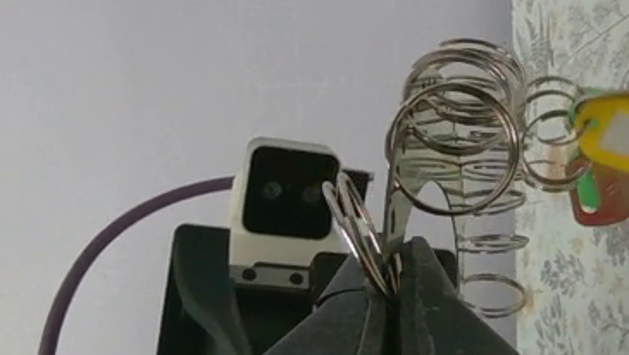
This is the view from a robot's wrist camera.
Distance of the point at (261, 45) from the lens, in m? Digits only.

0.767

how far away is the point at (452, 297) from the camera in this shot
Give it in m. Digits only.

0.106

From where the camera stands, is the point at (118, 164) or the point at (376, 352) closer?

point at (376, 352)

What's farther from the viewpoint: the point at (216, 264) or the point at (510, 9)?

point at (510, 9)

